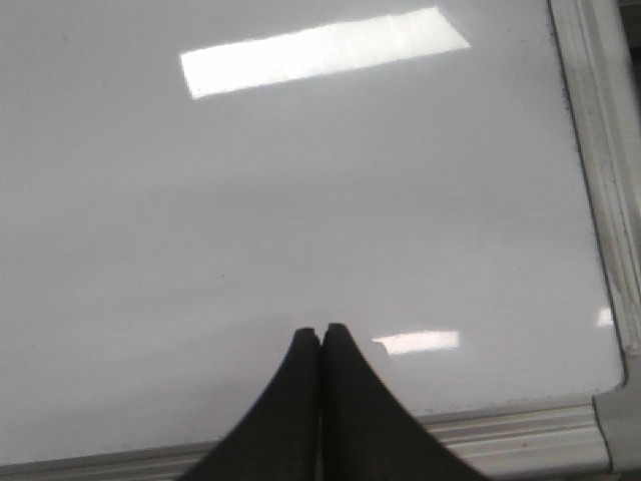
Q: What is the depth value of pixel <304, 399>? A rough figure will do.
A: It's 0.08 metres away.
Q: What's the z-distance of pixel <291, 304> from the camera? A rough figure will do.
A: I'd estimate 0.16 metres.
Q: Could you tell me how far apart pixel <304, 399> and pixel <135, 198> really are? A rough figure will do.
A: About 0.11 metres, straight-line.
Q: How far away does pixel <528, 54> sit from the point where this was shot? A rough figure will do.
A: Close to 0.17 metres.
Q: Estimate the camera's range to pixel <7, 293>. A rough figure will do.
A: Depth: 0.16 metres.
